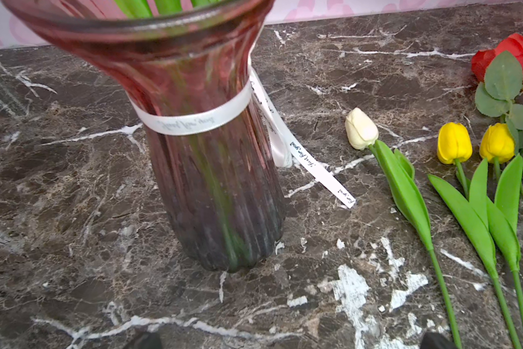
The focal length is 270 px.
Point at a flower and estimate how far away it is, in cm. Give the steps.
Location: (453, 147)
Endpoints: (450, 122), (456, 158)
Apparent size = sqrt((456 - 450)^2 + (158 - 122)^2) = 36 px
Actual size ≈ 4.1 cm
Distance from the camera = focal length * actual size / apparent size = 270 * 4.1 / 36 = 30.8 cm
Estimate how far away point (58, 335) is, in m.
0.228
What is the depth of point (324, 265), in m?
0.263
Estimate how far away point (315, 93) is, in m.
0.387
